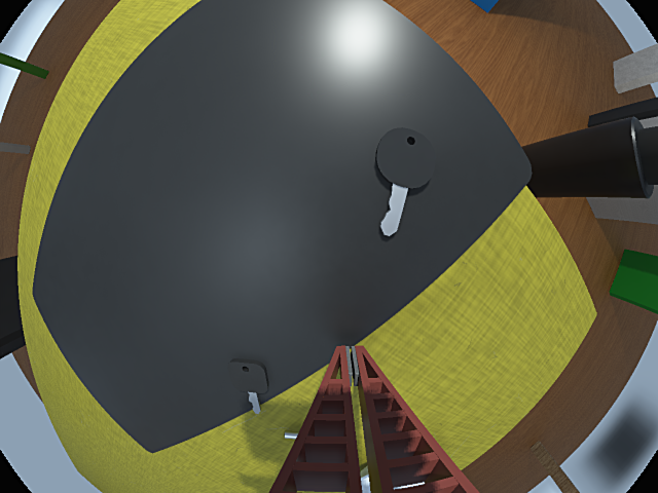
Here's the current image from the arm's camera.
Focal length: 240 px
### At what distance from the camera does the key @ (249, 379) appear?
About 115 mm

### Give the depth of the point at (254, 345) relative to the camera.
About 115 mm

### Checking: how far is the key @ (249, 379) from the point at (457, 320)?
About 119 mm

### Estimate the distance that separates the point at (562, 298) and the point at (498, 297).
About 73 mm

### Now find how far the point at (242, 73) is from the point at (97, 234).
About 137 mm

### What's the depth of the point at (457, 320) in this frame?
About 114 mm

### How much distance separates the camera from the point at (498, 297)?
About 112 mm

